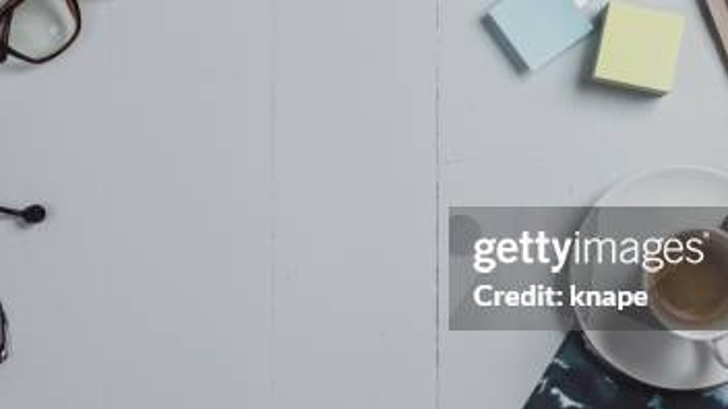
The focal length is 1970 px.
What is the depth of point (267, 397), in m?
1.320
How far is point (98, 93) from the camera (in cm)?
132.0
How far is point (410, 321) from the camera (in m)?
1.319
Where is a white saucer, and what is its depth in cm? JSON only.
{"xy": [644, 219], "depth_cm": 130.2}
